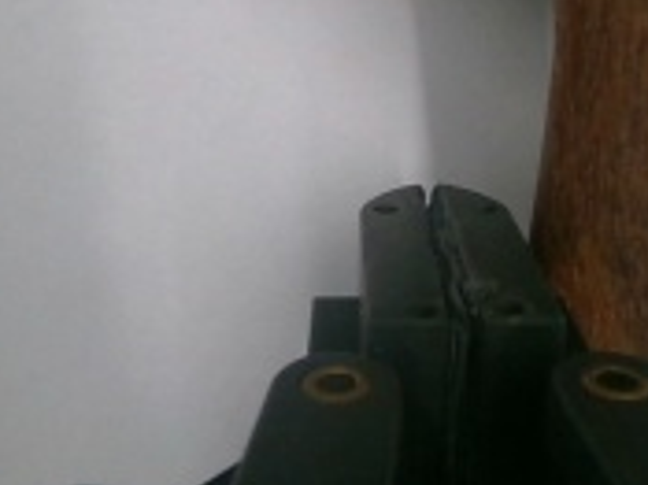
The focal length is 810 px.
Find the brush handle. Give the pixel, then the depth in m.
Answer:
[623, 146], 0.082 m

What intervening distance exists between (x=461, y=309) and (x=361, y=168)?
0.144 feet

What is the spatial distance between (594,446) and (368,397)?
0.71 inches

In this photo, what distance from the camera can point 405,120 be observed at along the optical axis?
0.379ft

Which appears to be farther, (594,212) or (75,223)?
(75,223)

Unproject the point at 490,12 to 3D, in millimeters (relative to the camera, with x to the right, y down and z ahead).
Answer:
(25, -34, 116)

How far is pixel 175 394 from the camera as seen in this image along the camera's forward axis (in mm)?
115

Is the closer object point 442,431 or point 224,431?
point 442,431

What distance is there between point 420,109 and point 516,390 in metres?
0.054

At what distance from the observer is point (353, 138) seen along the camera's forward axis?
0.379 ft

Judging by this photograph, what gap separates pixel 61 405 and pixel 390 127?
2.37 inches

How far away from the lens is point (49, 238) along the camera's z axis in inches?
4.51

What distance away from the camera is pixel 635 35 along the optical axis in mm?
80

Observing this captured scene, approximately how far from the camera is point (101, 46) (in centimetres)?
11.5

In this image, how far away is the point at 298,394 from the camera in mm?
67

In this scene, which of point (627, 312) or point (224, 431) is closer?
point (627, 312)

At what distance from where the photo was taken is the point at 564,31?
84mm

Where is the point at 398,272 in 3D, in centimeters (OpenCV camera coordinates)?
(0.7, 0.3, 8.0)
